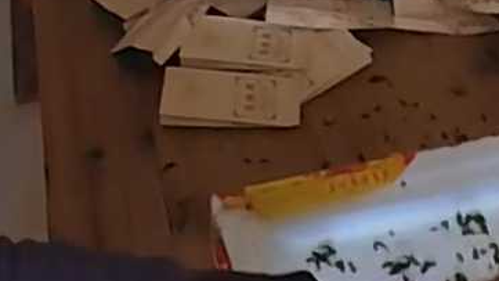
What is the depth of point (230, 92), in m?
0.622
